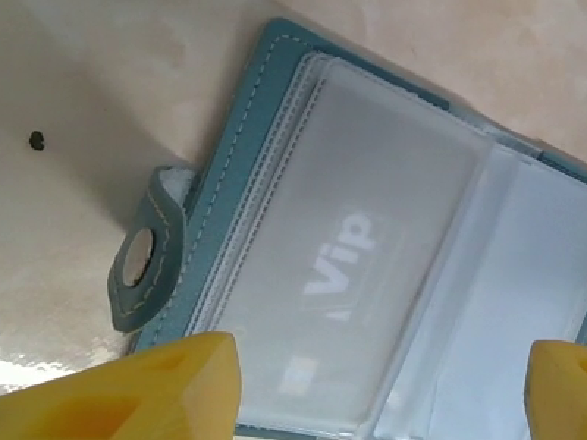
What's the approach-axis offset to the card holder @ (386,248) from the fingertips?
6.2 cm
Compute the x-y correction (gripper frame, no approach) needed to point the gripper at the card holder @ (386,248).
0.1 cm to the right, 2.1 cm down
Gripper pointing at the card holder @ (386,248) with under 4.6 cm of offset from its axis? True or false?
true
